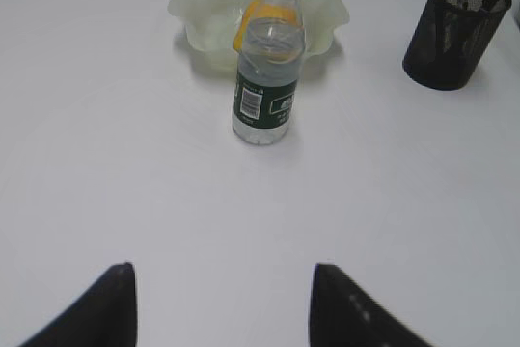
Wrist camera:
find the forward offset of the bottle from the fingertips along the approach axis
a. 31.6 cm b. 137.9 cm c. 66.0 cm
a.
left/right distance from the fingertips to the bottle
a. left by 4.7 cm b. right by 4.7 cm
b.
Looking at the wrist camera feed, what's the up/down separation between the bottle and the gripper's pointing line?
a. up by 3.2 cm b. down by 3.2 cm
a.
